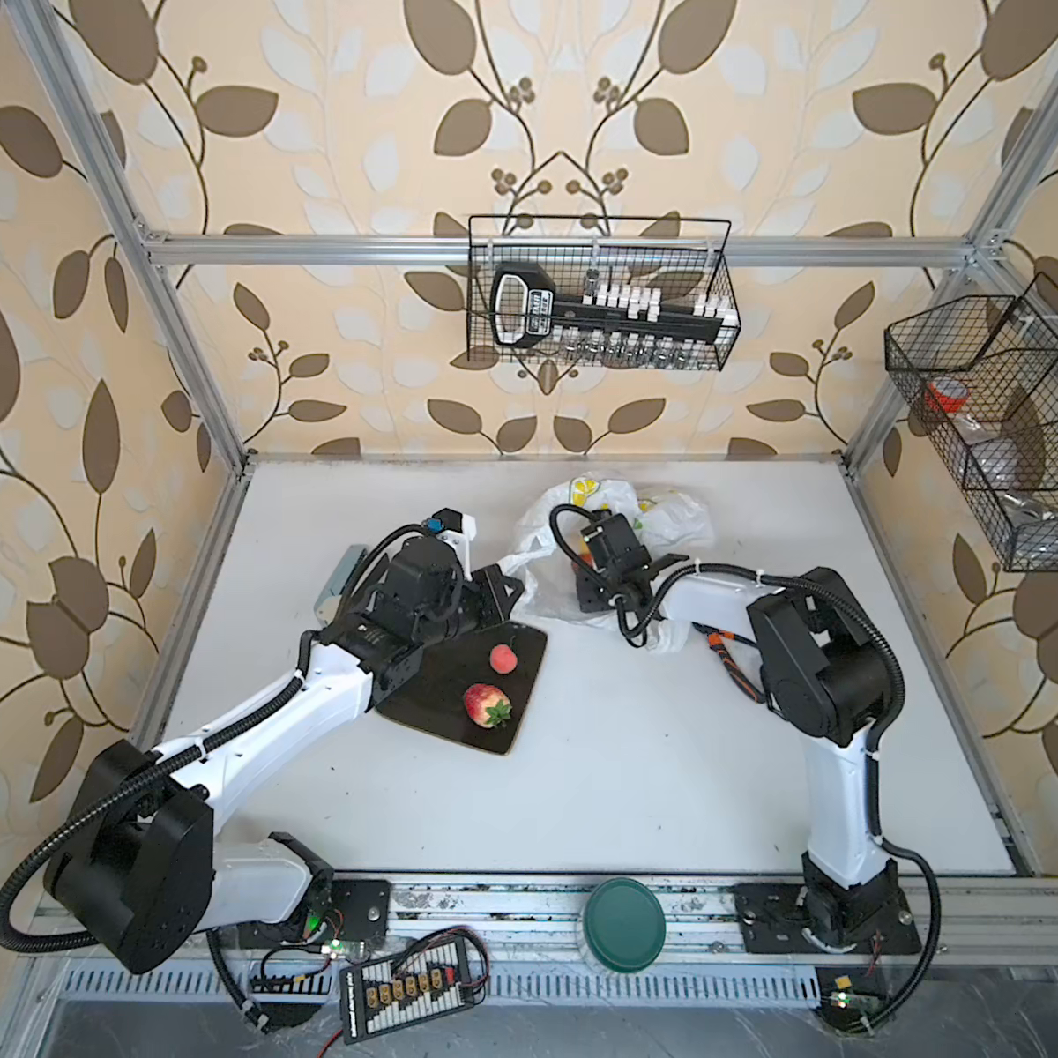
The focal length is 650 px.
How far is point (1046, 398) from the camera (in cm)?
78.5
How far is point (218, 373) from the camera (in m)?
1.125
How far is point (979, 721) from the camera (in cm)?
94.9
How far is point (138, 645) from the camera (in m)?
0.974
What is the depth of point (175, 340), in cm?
103.7
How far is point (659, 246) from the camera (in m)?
0.917
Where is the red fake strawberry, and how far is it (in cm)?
(488, 707), 86.2 cm
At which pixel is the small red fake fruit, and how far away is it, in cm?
(502, 658), 92.8 cm
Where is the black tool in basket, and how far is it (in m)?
(527, 308), 0.858 m
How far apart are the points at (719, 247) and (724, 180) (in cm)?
8.4
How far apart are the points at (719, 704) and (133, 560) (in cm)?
88.0
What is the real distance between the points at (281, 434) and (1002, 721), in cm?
125.3
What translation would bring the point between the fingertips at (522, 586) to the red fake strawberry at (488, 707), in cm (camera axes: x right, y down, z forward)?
-4.3, 16.4, 4.2
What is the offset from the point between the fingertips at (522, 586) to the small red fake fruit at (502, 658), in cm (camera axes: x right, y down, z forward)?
-2.5, 11.3, 10.9
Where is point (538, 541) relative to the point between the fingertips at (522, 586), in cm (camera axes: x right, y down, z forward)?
2.2, -5.6, 3.4
